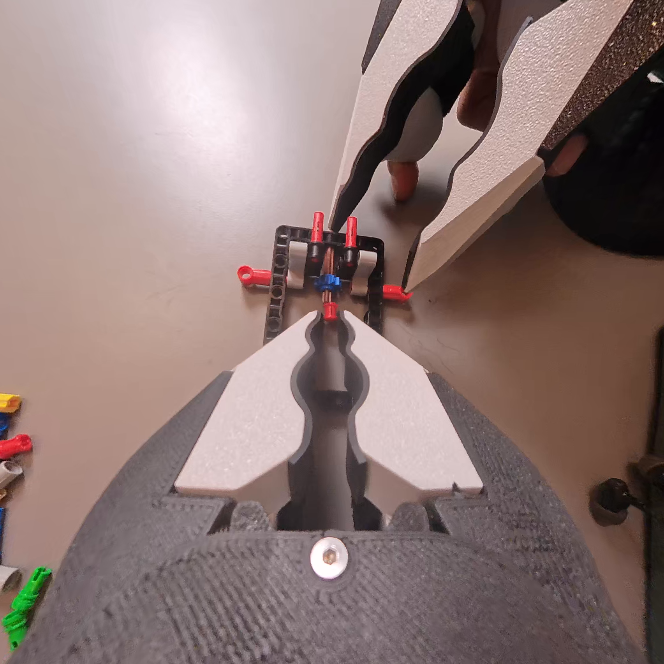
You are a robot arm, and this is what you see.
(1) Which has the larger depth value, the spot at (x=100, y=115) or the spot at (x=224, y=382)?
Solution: The spot at (x=100, y=115).
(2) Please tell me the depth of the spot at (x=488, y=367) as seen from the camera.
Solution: 16.6cm.
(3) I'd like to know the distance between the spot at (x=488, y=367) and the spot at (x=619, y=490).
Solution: 7.8cm.
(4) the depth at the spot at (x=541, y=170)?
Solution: 10.9cm.
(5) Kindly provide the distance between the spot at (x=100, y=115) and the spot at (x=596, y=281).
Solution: 30.1cm.
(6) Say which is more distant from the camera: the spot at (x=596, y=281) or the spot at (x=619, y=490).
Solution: The spot at (x=596, y=281).
